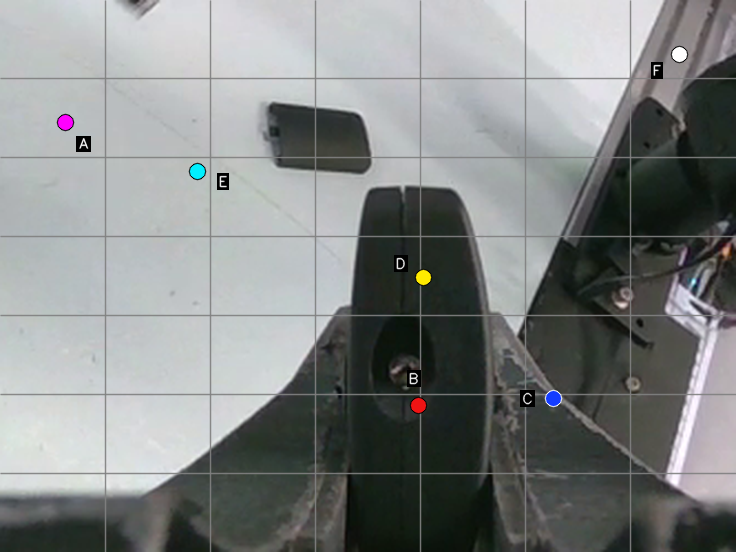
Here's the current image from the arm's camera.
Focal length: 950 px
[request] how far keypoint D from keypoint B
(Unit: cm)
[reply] 1.3 cm
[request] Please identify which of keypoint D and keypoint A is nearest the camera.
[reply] keypoint D
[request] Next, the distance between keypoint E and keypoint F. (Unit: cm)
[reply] 43.8 cm
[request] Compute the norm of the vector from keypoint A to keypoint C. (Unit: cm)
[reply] 40.5 cm
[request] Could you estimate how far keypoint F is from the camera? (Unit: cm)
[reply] 73.9 cm
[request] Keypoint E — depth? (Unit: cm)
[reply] 48.9 cm
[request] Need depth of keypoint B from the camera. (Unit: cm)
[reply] 8.7 cm
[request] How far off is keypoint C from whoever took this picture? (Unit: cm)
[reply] 10.3 cm
